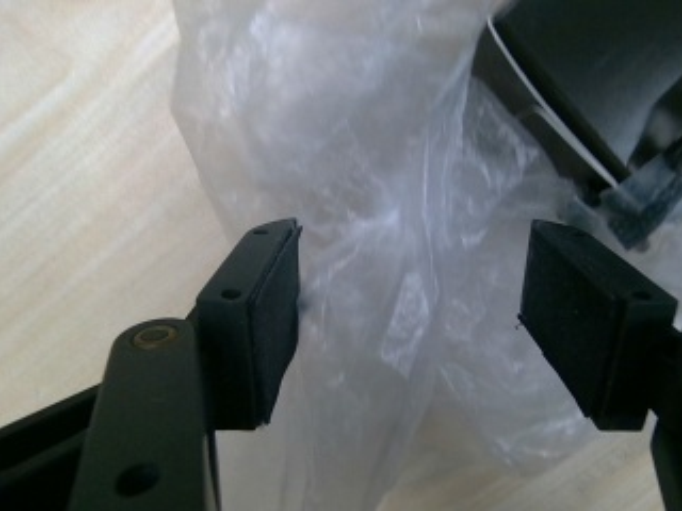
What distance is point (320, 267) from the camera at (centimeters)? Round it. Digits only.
12
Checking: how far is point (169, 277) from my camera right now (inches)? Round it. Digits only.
5
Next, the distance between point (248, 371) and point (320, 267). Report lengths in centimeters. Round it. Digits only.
5
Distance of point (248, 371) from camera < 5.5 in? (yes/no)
yes
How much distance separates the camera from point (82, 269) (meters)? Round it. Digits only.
0.14
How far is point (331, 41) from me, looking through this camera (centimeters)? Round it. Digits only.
11
